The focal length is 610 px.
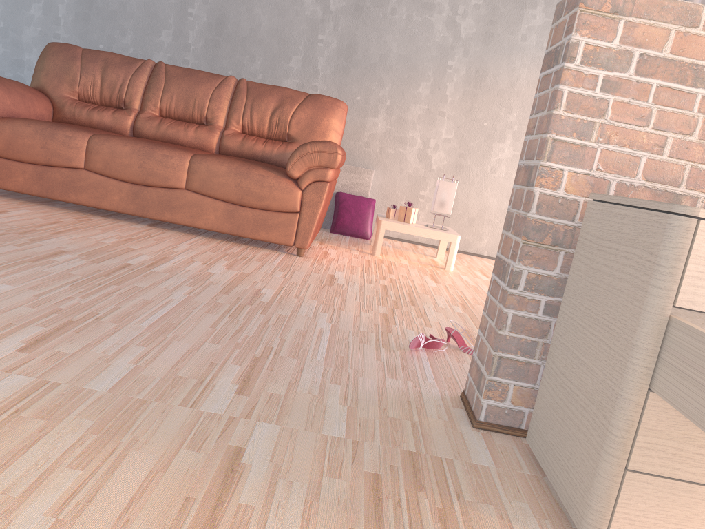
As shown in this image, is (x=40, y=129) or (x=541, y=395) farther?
(x=40, y=129)

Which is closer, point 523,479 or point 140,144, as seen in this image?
point 523,479

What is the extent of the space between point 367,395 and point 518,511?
52 centimetres

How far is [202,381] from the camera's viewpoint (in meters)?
1.45

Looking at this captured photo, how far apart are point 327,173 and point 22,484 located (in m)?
2.53

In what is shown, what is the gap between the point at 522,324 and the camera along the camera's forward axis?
1460 millimetres

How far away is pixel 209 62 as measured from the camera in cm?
490

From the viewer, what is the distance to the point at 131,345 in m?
1.59

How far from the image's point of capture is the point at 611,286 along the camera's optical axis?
1147mm

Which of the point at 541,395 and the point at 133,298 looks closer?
the point at 541,395

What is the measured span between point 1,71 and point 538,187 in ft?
16.4

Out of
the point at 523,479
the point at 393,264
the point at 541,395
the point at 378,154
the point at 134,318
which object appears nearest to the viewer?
the point at 523,479

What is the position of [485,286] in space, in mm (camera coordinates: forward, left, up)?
(3643, -791, -134)

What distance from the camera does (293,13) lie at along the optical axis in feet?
15.8

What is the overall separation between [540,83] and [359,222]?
10.6 feet

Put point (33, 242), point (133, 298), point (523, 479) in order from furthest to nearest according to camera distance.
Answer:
point (33, 242) > point (133, 298) > point (523, 479)

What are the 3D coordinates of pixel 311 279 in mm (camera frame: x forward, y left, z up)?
(2868, 192, -70)

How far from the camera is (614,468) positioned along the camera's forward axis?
1036 millimetres

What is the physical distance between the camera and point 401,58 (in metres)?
4.87

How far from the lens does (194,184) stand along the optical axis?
3.32 meters

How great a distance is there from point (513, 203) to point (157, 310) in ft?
3.71

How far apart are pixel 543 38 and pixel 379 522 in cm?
464

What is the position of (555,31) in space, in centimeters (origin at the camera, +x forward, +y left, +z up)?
(149, -49, 57)
